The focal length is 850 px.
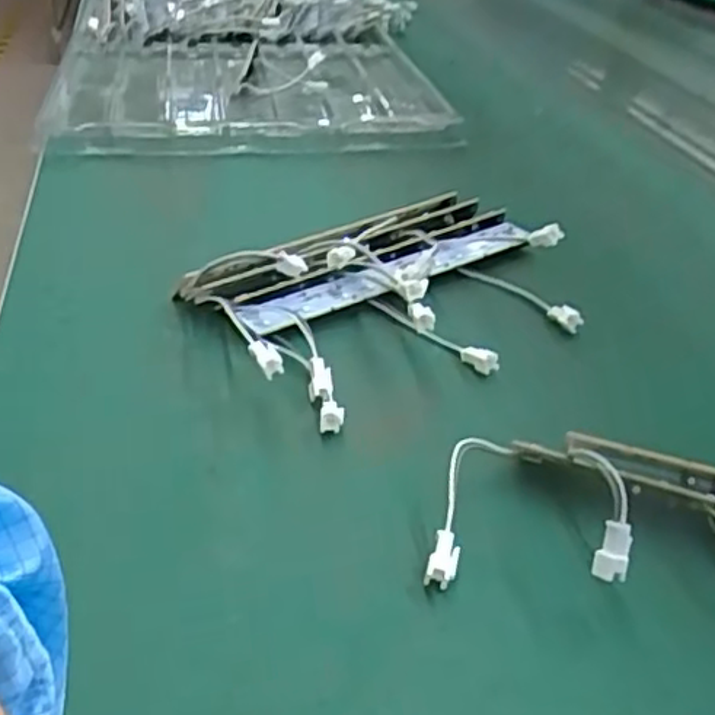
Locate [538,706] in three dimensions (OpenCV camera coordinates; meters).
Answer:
(0.054, 0.105, 0.255)

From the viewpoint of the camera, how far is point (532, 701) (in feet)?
0.84

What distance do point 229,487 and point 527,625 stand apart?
12.2 centimetres

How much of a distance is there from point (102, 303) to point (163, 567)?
189mm

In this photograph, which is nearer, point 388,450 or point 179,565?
point 179,565

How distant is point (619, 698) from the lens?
0.26m

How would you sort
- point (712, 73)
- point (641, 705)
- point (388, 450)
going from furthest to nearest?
point (712, 73) > point (388, 450) > point (641, 705)

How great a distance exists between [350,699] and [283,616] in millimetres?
36

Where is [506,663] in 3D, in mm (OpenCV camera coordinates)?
(47, 96, 267)

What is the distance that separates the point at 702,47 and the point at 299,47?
62.5cm

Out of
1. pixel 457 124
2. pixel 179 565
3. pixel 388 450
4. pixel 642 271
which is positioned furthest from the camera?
pixel 457 124

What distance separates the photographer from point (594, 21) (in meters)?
1.43

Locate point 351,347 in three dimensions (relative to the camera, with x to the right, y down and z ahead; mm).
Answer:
(-3, -5, 415)

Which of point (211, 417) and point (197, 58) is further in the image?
point (197, 58)

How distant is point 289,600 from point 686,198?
1.503 feet

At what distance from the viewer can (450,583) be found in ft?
0.96

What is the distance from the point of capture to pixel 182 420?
14.48 inches

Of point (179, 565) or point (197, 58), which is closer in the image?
point (179, 565)

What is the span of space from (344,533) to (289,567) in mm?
25

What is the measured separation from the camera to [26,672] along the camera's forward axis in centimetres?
21.6

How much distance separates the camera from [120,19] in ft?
2.87

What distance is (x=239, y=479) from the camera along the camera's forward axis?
33.2cm

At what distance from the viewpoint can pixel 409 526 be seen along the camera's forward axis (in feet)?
1.04
